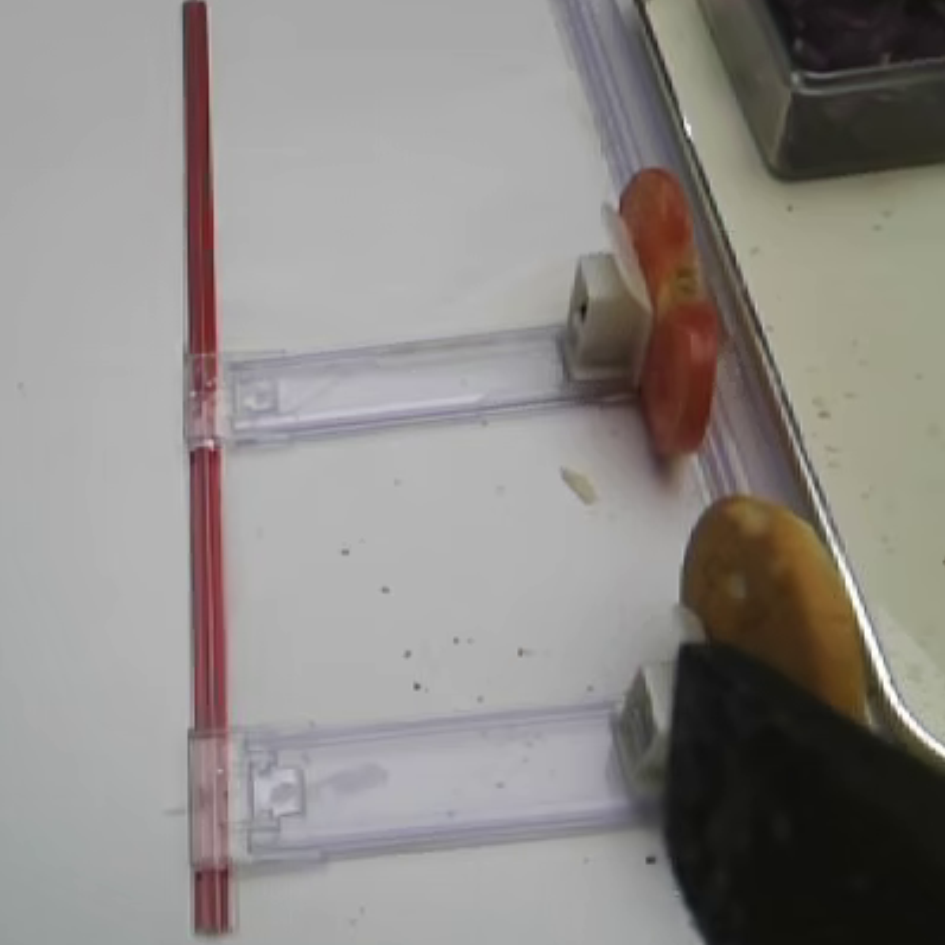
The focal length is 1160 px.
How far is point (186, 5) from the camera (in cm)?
52.7
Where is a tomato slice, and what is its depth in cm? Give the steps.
Location: (675, 390)
Edge pixels: (668, 455), (687, 304)
Apparent span = sqrt((687 - 668)**2 + (455 - 304)**2) = 152 px
Real span ~ 4.5 cm
Depth = focal length * real span / apparent span = 1160 * 4.5 / 152 = 34.3 cm
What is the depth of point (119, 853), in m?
0.327
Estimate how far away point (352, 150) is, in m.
0.468
